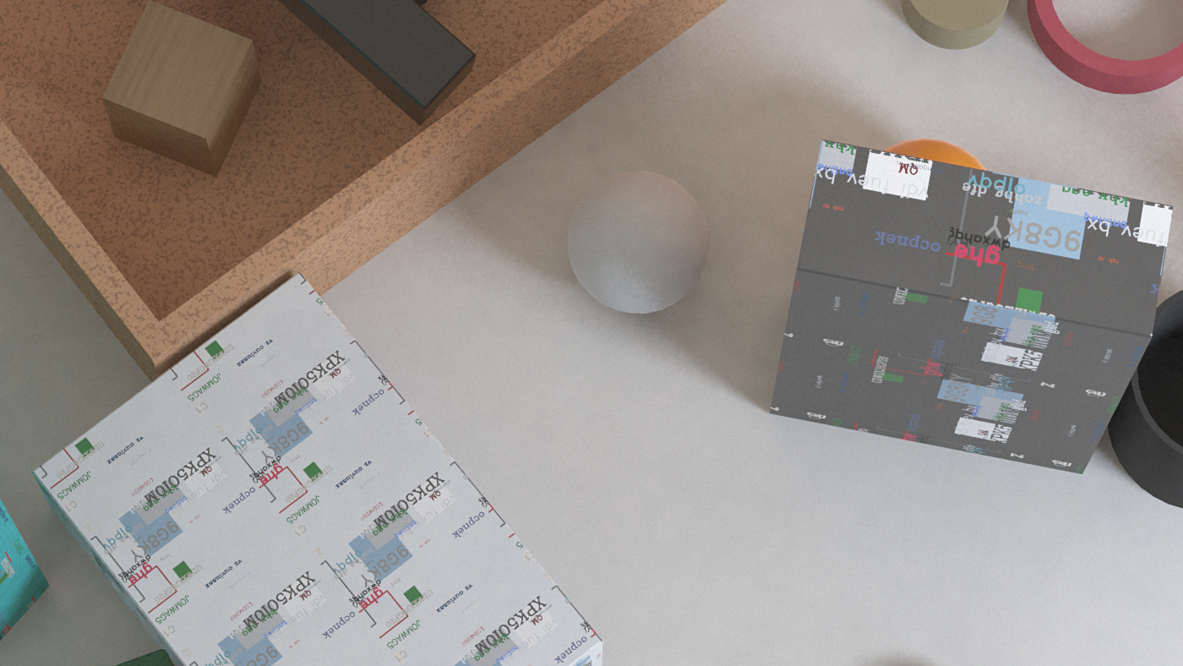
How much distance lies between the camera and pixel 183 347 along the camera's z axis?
1698mm

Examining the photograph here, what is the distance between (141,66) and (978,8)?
15.79 inches

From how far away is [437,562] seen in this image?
5.460 feet

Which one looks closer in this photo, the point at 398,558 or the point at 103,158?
the point at 398,558

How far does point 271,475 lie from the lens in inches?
65.97

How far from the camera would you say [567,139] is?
179.5 cm

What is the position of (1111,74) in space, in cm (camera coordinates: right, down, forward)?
(24.9, -12.4, 178.2)

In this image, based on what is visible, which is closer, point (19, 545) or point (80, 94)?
point (19, 545)

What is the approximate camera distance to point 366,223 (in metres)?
1.727

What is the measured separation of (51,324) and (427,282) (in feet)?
0.589

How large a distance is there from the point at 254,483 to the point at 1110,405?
1.259 ft

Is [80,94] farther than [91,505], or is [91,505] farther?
[80,94]

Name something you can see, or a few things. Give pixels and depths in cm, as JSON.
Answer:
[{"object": "box", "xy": [967, 307], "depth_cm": 154.9}]

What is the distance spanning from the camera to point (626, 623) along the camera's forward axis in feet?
5.658

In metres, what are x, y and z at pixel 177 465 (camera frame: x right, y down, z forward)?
(-0.187, 0.060, 1.677)

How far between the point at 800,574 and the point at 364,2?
0.335m

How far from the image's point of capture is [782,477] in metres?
1.746

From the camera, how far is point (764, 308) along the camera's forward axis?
1.770 meters
